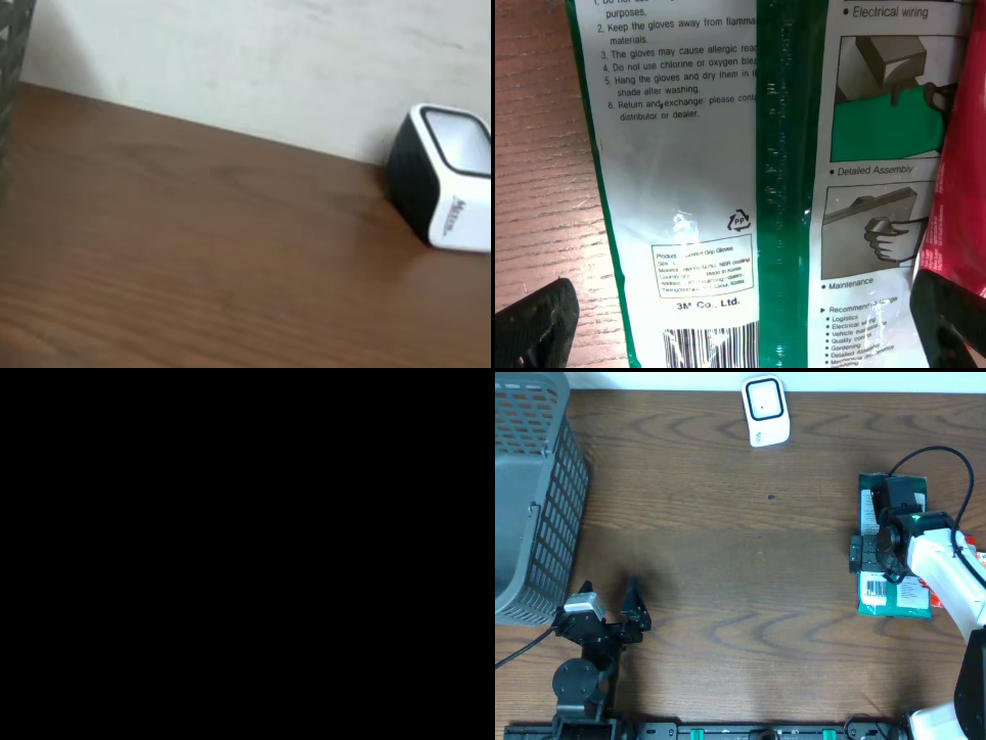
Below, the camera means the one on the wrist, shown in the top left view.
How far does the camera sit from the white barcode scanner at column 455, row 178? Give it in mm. Somewhere near 510 mm.
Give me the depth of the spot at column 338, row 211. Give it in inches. Depth: 21.3 in.
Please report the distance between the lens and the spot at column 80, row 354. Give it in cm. Around 31.3 cm.
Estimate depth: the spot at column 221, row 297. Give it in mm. 391 mm or so.
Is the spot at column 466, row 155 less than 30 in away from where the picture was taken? Yes.
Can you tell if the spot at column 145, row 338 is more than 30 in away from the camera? No.
